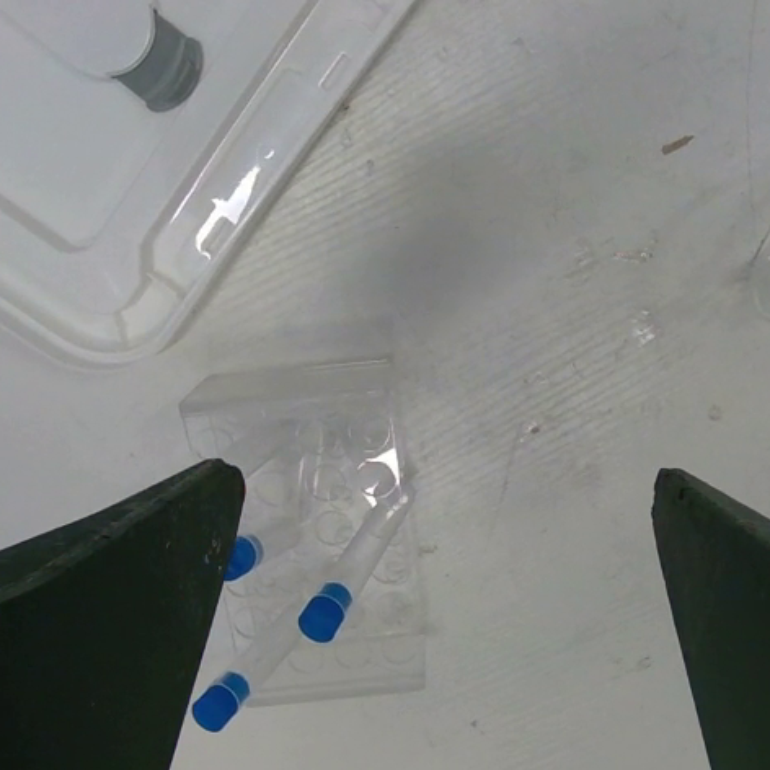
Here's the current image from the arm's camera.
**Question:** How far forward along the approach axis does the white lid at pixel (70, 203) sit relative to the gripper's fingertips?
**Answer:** I'd say 13.5 cm.

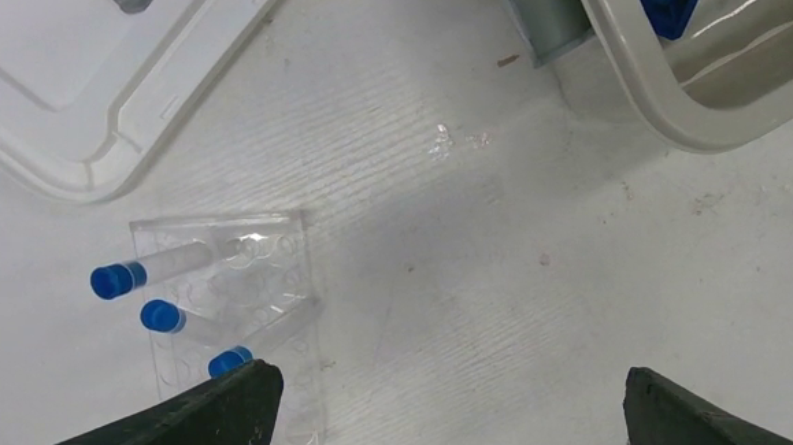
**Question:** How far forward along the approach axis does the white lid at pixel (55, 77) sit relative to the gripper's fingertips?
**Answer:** I'd say 18.6 cm.

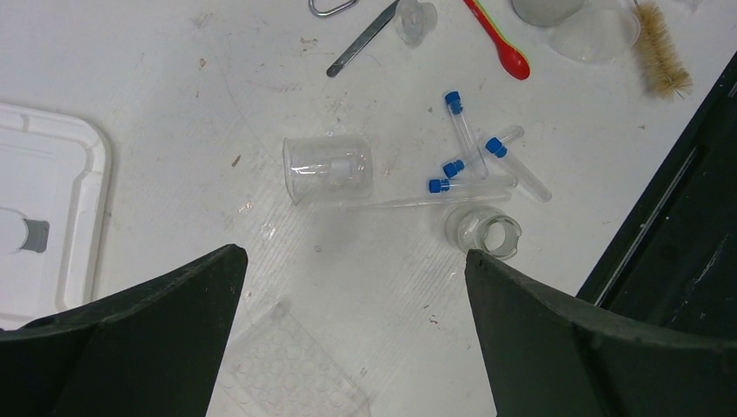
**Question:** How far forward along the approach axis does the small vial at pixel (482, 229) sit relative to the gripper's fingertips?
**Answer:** I'd say 8.7 cm.

